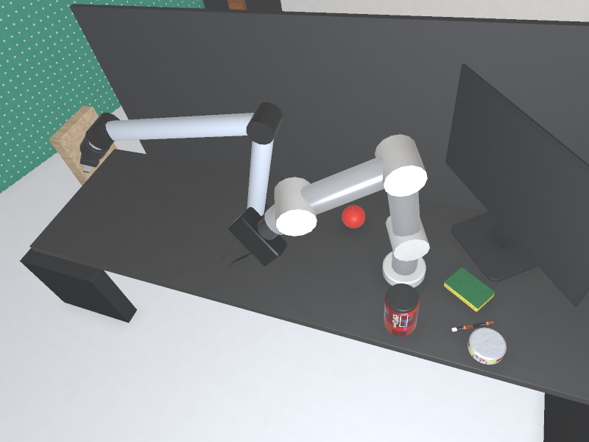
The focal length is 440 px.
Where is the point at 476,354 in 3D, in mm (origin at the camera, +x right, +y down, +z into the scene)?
(441, 324, 1069)

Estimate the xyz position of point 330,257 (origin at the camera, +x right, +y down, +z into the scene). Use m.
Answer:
(0.109, 0.111, 1.347)

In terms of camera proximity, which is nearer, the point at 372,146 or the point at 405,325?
the point at 405,325

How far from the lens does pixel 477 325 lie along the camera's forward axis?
113.9 cm

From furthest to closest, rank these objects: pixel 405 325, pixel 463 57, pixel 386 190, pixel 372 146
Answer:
1. pixel 372 146
2. pixel 463 57
3. pixel 405 325
4. pixel 386 190

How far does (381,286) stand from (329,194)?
42.6cm

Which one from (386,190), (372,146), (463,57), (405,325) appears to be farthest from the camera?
(372,146)

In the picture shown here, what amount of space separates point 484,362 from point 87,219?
1364mm

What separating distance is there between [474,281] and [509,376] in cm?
25.5

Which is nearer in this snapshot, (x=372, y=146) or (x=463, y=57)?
(x=463, y=57)

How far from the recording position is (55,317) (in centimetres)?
242.3

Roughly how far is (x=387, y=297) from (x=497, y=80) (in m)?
0.669

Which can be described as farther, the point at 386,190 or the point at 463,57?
the point at 463,57

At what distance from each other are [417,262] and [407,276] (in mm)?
56

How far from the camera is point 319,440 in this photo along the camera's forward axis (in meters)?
1.845

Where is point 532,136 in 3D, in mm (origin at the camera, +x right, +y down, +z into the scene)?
(528, -187, 979)

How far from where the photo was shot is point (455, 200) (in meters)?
1.599

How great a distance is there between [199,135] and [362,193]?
42.6 cm

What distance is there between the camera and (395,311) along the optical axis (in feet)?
3.494

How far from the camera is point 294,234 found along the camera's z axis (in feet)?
3.301

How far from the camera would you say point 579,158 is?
2.885 feet

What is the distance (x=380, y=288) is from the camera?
1256mm

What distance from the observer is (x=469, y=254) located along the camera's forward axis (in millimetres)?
1282
